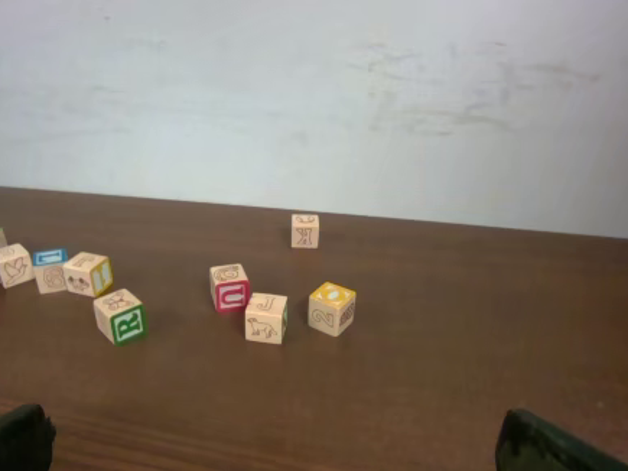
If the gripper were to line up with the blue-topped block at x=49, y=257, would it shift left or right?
Left
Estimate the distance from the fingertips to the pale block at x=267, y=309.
283 millimeters
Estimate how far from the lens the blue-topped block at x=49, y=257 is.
446 millimeters
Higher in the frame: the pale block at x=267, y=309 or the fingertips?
The pale block at x=267, y=309
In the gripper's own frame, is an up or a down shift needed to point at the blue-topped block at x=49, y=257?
Down
